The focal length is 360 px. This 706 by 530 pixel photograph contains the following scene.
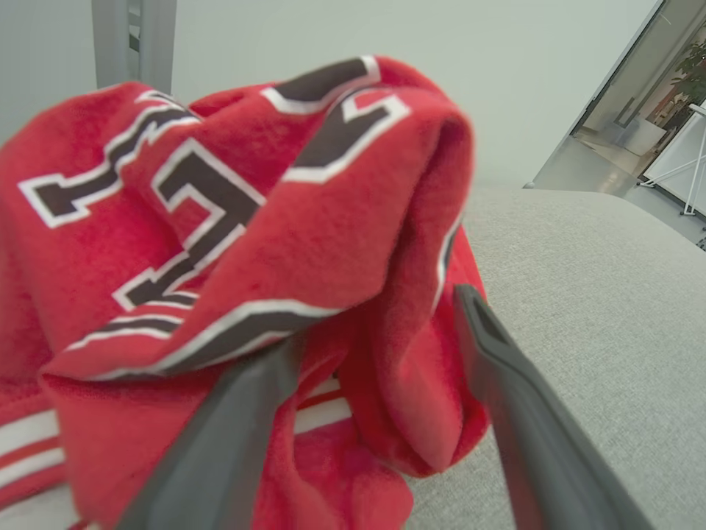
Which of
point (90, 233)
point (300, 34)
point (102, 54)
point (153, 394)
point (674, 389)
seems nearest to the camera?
point (153, 394)

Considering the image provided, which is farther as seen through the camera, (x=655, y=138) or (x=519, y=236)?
(x=655, y=138)

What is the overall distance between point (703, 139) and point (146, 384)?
341.9cm

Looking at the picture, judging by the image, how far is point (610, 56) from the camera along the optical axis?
78.2 centimetres

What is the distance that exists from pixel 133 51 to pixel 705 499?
0.657 meters

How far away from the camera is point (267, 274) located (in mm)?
72

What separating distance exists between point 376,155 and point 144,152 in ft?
0.228

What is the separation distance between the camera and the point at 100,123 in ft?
0.372

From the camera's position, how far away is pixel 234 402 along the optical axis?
0.070 m

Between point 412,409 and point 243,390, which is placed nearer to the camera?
point 243,390

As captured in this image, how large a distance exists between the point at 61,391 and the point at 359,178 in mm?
79

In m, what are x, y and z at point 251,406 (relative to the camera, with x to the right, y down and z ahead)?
(-0.020, 0.029, 0.071)

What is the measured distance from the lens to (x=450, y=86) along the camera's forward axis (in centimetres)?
65.3

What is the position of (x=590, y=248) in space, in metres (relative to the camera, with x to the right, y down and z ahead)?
(0.287, -0.021, 0.417)

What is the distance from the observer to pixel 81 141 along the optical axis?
0.109 m

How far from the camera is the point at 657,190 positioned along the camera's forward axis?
2579mm

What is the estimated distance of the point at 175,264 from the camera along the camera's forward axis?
103 mm

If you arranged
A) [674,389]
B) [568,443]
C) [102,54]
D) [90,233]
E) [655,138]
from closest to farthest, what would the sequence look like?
1. [568,443]
2. [90,233]
3. [674,389]
4. [102,54]
5. [655,138]

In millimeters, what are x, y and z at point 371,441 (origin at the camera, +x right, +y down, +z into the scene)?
(6, 61, 118)

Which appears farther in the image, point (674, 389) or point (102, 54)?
point (102, 54)

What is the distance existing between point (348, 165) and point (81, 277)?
7.8 centimetres

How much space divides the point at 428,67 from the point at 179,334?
0.654 metres

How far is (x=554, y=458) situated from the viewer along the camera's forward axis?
5.6cm
